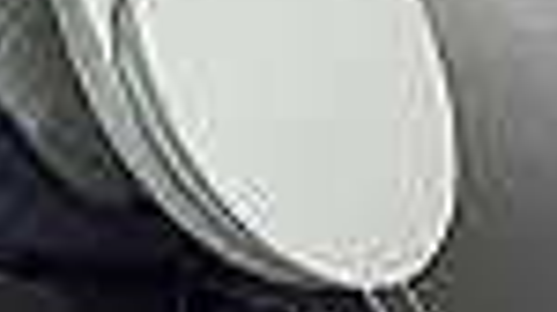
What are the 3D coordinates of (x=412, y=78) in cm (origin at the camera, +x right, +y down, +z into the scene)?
(13.6, -8.2, 71.7)

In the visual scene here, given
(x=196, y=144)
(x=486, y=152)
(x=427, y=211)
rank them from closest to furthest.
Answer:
(x=196, y=144)
(x=427, y=211)
(x=486, y=152)

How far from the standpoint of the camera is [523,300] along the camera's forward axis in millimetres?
1088

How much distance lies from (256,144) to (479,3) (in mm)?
343

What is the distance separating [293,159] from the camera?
0.595m

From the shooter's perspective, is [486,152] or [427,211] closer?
[427,211]

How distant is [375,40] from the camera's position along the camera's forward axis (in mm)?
678

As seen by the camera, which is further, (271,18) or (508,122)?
(508,122)

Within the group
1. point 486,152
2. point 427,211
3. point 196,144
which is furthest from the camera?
point 486,152

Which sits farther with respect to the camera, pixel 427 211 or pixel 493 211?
pixel 493 211

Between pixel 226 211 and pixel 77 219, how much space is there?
0.476 metres

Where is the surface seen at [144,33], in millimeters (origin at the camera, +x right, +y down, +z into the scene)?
(-102, -93, 494)

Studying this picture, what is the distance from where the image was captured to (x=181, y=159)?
1.715 ft

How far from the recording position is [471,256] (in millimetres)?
1079

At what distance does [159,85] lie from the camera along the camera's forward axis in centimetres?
50.1

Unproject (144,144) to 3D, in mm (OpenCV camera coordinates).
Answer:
(-109, -9, 531)

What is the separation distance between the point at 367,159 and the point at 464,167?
33.3 cm

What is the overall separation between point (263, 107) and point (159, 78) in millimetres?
107

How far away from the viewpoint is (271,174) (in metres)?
0.576

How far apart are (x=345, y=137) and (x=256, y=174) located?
11.7cm

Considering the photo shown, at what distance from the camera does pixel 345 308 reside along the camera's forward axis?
134.9 cm

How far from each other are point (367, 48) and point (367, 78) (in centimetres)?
3.0

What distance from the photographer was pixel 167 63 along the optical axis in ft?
1.658
